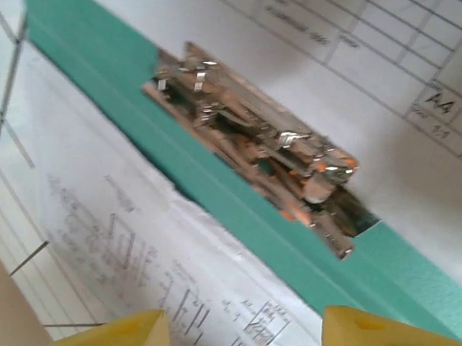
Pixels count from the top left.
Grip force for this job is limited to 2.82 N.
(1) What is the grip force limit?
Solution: The grip force limit is 2.82 N.
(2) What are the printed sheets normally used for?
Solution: Showing technical drawings
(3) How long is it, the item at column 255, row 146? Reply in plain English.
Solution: 98 millimeters, roughly.
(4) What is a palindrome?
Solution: A palindrome is a word or phrase that reads the same forwards and backwards.
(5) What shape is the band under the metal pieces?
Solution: A long, straight strip
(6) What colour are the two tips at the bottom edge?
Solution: Yellow
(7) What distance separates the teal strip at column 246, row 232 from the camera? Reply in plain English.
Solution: 158 millimeters.
